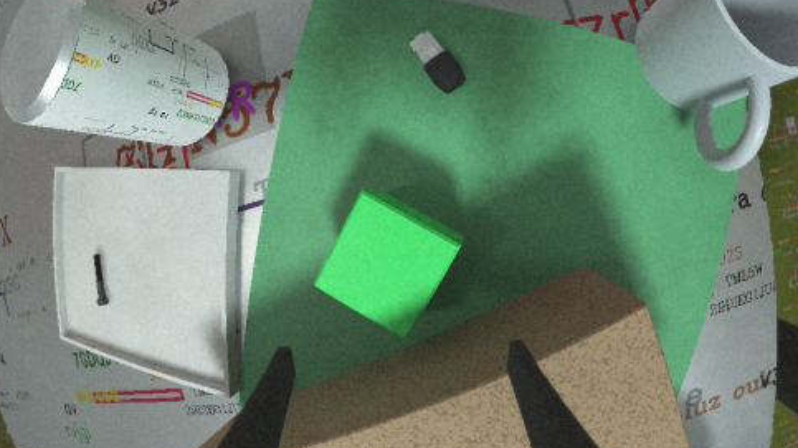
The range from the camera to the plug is 8 inches.
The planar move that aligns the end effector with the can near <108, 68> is 5 inches left and 4 inches up.
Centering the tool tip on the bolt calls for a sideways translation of 8 inches left.
